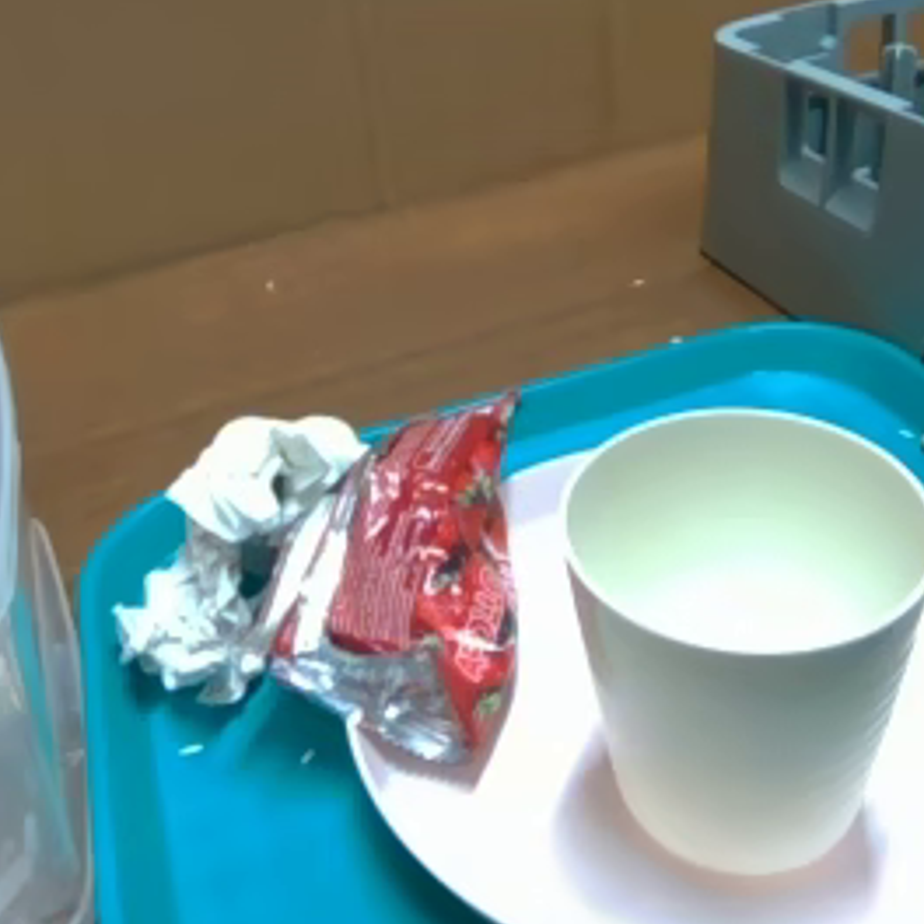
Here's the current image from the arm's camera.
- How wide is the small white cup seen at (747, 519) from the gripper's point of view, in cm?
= 6.5
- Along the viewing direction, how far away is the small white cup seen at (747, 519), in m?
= 0.259
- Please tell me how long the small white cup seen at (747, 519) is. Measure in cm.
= 9.8
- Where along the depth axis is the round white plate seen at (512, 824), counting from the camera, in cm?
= 27.4
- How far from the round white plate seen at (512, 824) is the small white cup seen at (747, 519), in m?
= 0.093
